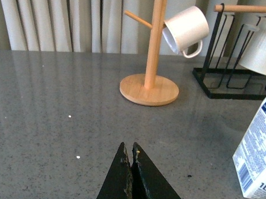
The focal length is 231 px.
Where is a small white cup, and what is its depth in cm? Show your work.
Pixel: (186, 29)
Edge pixels: (168, 44), (207, 23)
Size in the image = √((207 − 168)² + (44 − 23)²) = 44 px
Actual size ≈ 8.5 cm
Distance = focal length × actual size / size in the image = 231 × 8.5 / 44 = 44.6 cm
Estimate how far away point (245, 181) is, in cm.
28.7
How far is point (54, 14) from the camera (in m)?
0.650
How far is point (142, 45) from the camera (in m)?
0.707
